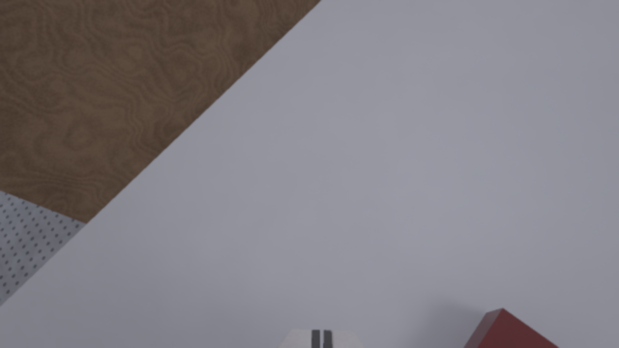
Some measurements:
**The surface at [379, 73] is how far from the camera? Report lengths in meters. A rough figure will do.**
0.22 meters.

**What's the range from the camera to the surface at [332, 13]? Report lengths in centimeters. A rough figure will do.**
25 centimeters.

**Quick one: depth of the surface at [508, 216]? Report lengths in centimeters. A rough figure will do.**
16 centimeters.

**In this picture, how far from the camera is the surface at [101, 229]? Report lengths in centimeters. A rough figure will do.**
21 centimeters.

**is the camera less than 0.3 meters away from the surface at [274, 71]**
Yes.

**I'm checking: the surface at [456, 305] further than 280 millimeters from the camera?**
No.

